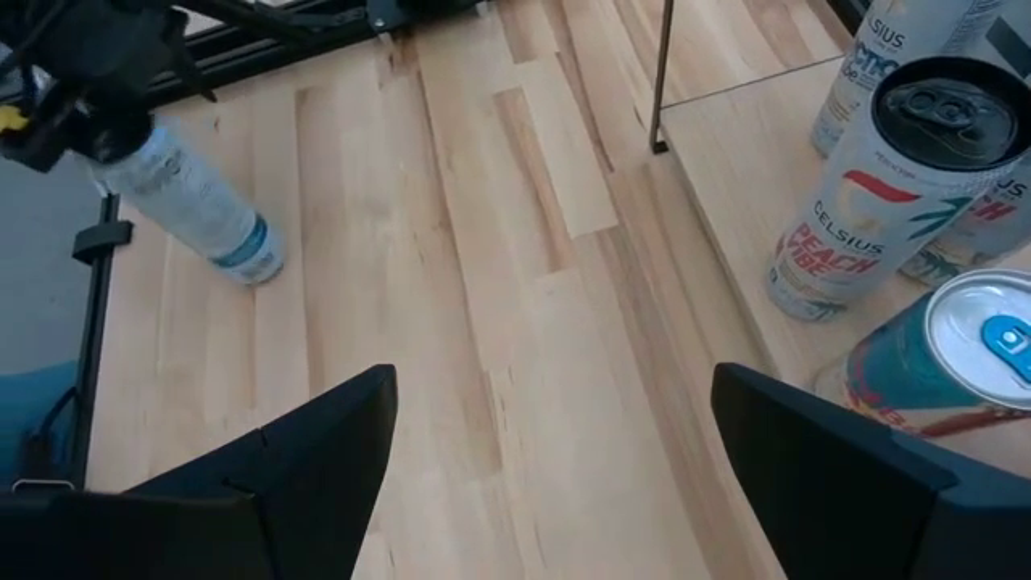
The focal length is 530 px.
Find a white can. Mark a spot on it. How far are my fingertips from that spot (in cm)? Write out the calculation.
Where the fingertips would meet: at (562, 383), depth ≈ 10.9 cm
White can: at (910, 168), depth ≈ 19.4 cm
Forward = object depth − fingertip depth = 19.4 − 10.9 = 8.5 cm
Right of the fingertips ≈ 13.9 cm
Down from the fingertips ≈ -6.5 cm
Total distance = √(forward² + right² + down²) = √(8.5² + 13.9² + (-6.5)²) = 17.5 cm
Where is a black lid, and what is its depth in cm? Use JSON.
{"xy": [951, 102], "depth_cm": 19.8}
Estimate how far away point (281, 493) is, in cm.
6.4
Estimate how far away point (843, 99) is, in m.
0.328
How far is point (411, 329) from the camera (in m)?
0.421
